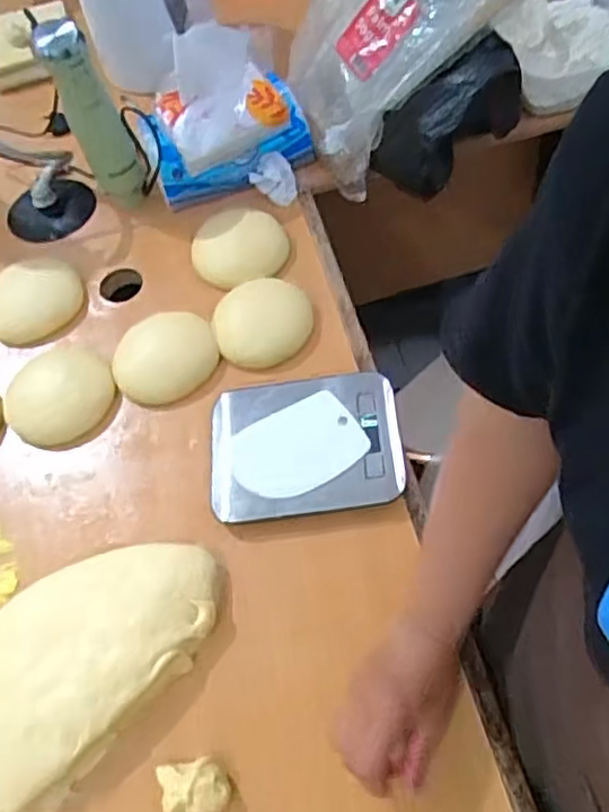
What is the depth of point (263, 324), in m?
0.711
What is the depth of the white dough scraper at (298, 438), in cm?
64.1
